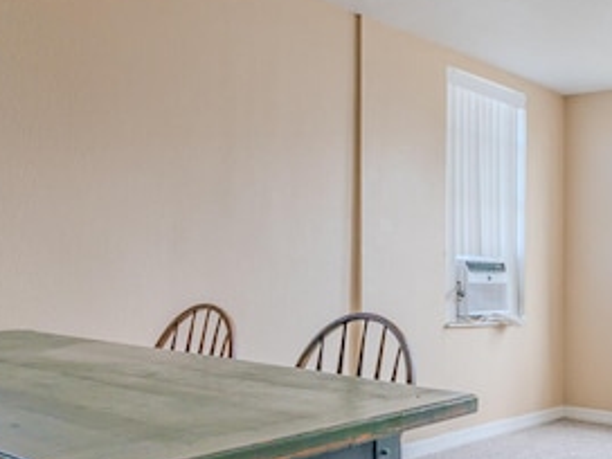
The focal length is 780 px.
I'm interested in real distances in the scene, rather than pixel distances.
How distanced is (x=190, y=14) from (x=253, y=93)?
1.45 feet

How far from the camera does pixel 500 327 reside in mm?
4963

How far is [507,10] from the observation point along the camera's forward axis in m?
3.91

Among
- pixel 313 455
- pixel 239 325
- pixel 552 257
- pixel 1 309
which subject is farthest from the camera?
pixel 552 257

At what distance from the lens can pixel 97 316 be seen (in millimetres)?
3175

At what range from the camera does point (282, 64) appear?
151 inches

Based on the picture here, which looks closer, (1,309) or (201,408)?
(201,408)

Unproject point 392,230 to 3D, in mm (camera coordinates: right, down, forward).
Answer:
(489, 6, 4306)

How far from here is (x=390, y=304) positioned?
14.0 feet

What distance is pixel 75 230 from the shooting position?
3144 mm

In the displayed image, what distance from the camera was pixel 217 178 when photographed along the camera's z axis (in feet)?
11.7

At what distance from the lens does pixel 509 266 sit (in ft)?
16.6

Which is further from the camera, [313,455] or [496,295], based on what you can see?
[496,295]

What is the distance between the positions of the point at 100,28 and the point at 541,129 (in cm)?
326

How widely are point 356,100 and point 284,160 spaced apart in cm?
61

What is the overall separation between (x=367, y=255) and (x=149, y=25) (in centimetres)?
158

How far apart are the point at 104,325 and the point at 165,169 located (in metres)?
0.67

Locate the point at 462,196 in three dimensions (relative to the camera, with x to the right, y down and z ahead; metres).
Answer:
(0.98, -0.20, 4.76)

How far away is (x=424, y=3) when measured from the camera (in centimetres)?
392

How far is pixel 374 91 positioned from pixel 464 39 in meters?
0.70

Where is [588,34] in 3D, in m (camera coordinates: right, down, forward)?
(1.59, -1.11, 4.19)

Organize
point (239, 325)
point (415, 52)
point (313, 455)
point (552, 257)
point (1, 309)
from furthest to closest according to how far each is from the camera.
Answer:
point (552, 257) > point (415, 52) > point (239, 325) > point (1, 309) > point (313, 455)

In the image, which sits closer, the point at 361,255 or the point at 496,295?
the point at 361,255
